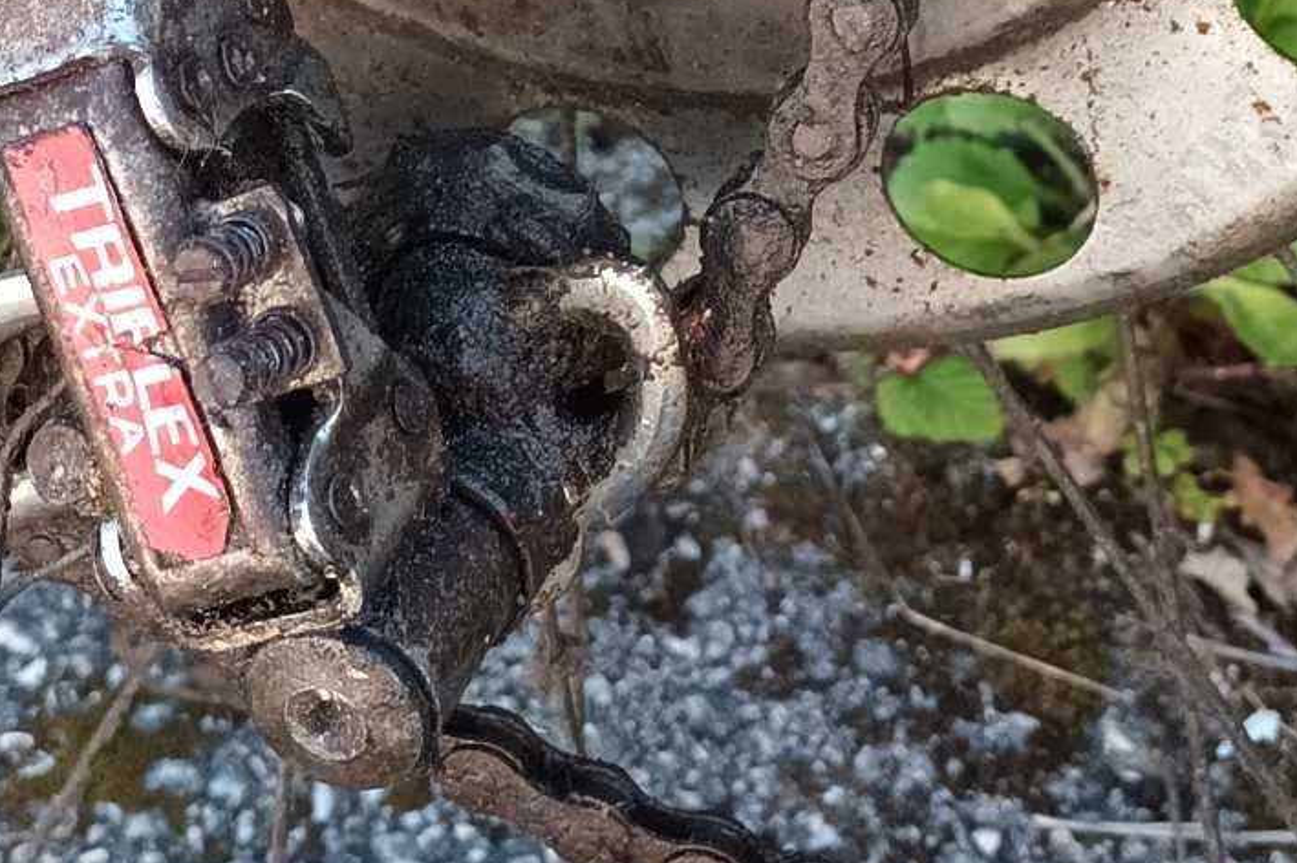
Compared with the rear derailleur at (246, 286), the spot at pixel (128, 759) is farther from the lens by 14 cm.
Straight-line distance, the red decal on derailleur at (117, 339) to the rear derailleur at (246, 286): 1 cm.
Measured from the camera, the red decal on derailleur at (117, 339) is 37 cm away.
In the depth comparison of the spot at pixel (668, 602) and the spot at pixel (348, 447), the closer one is the spot at pixel (348, 447).
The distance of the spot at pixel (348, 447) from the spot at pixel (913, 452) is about 17 cm.
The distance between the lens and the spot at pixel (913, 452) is 54 cm.
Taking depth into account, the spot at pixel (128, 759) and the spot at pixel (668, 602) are 6 cm apart.
